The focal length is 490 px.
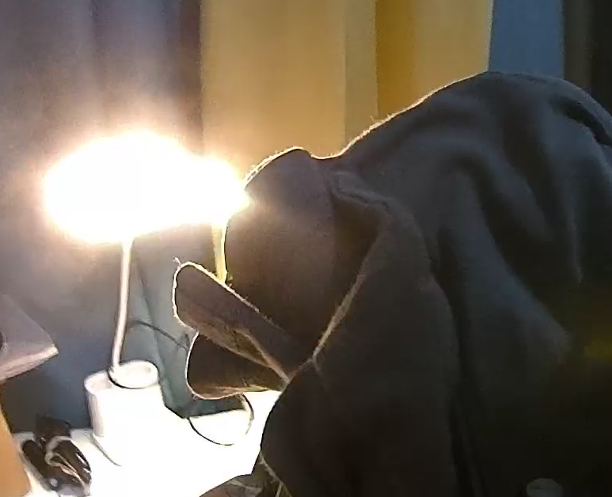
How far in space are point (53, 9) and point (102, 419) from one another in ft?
1.35

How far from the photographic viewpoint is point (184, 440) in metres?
0.50

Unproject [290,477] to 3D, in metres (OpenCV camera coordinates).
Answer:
(-0.004, 0.043, 0.084)

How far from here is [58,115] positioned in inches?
15.92

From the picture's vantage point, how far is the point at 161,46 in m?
0.44

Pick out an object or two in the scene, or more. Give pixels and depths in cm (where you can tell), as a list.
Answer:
- table [147,462]: 45.8 cm
- dark garment [480,264]

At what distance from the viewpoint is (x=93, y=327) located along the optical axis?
49.2cm

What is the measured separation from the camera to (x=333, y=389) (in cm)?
8.6

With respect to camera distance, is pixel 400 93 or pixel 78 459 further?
pixel 400 93

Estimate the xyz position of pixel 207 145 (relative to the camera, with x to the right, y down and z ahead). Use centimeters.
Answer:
(-10.5, -10.7, 49.3)

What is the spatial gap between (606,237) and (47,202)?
0.47 m

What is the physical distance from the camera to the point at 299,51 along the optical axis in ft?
1.55

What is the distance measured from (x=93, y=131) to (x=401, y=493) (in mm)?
433

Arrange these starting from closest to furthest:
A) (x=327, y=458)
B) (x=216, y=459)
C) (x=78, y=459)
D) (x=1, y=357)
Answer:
(x=327, y=458), (x=1, y=357), (x=78, y=459), (x=216, y=459)

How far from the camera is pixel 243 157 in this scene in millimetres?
501

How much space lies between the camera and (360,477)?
8.2 centimetres

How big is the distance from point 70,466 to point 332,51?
0.49 m

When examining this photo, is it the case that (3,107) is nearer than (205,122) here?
Yes
